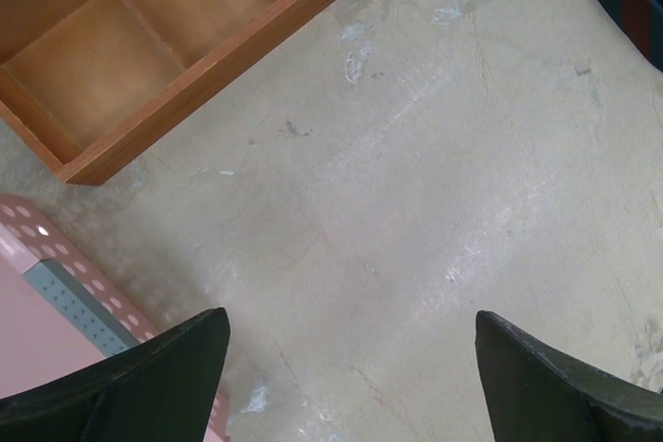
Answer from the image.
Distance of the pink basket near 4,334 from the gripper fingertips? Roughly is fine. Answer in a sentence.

Measured from the fingertips, the pink basket near 4,334 is 26 centimetres away.

